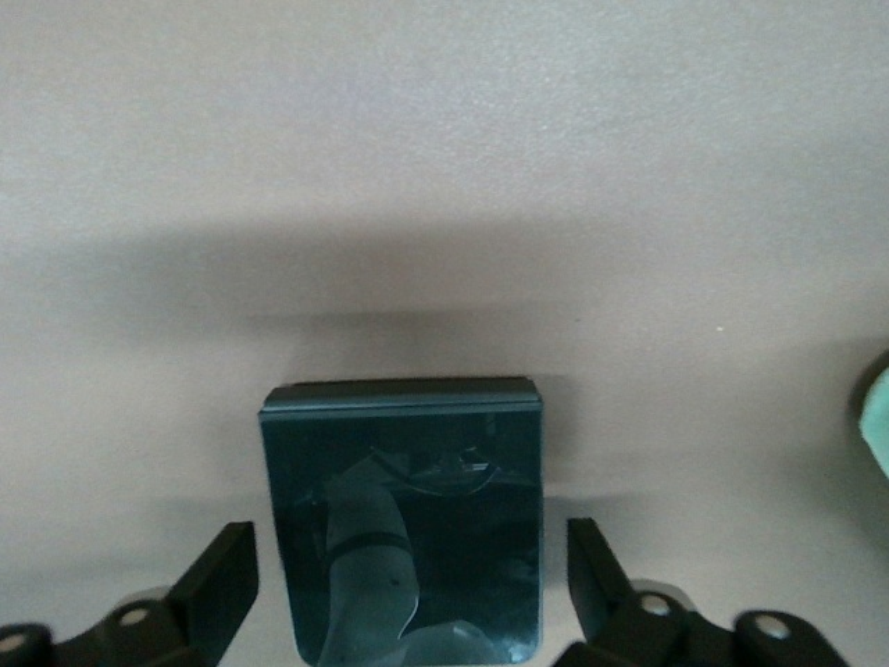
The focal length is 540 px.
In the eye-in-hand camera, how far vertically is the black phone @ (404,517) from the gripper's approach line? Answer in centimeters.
1.8 cm up.
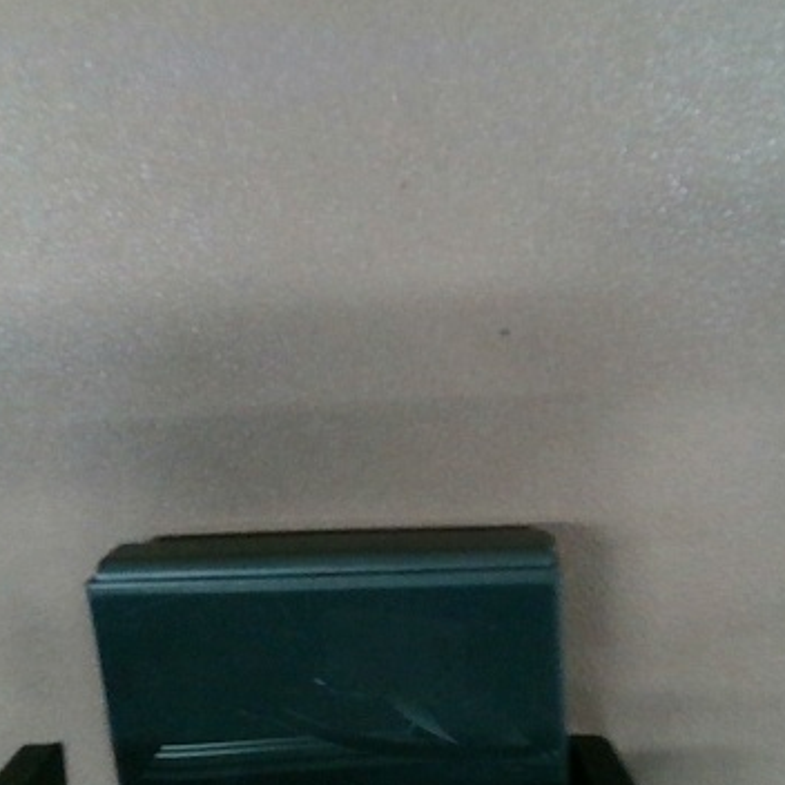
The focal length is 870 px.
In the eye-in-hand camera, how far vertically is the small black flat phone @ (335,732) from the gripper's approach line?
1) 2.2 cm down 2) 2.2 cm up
2
